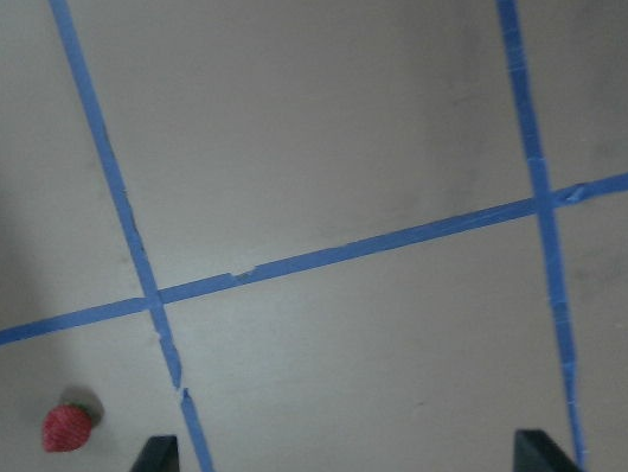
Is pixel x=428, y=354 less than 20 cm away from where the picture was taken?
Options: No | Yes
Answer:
No
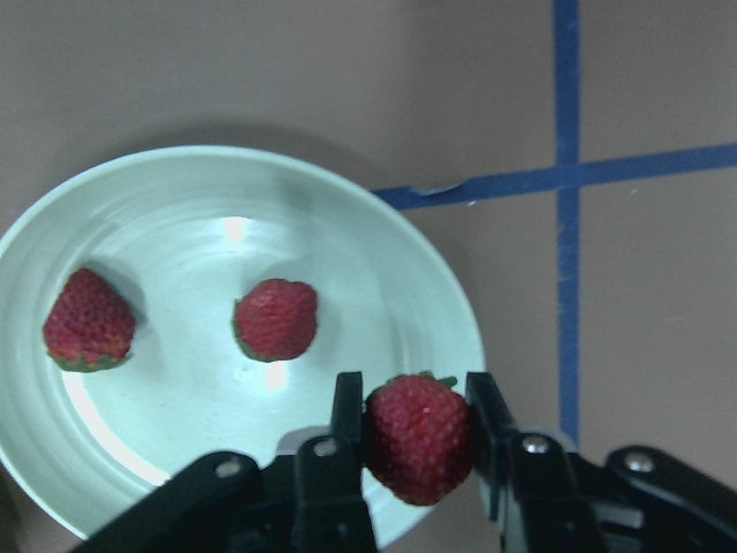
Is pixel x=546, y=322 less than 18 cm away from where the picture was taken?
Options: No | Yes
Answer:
No
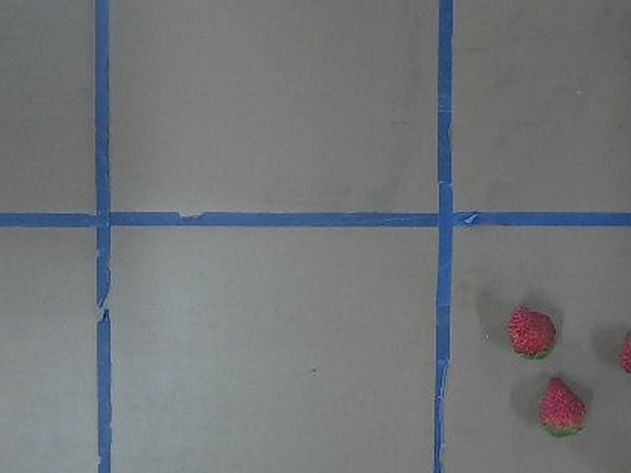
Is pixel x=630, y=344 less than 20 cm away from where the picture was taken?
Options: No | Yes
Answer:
No
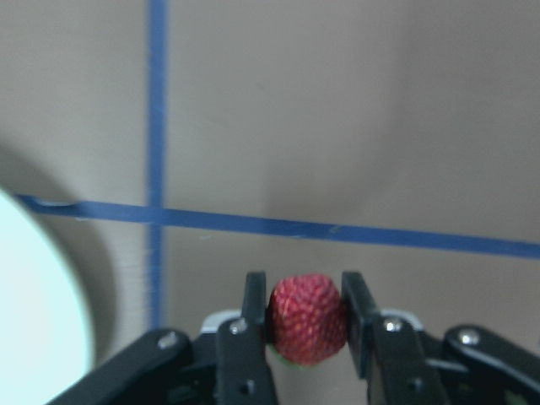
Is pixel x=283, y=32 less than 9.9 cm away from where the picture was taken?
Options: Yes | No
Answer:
No
